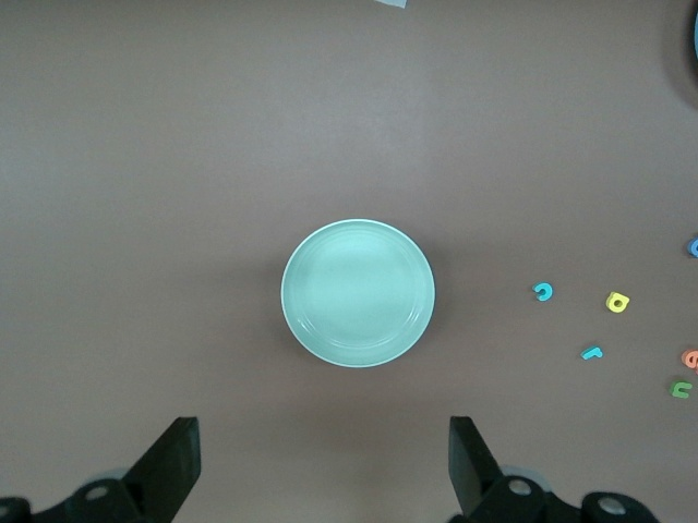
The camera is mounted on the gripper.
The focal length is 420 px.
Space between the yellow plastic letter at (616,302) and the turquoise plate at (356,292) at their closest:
0.24 m
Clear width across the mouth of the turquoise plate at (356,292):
0.19 m
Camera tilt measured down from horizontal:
79 deg
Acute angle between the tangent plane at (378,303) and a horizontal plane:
2 deg
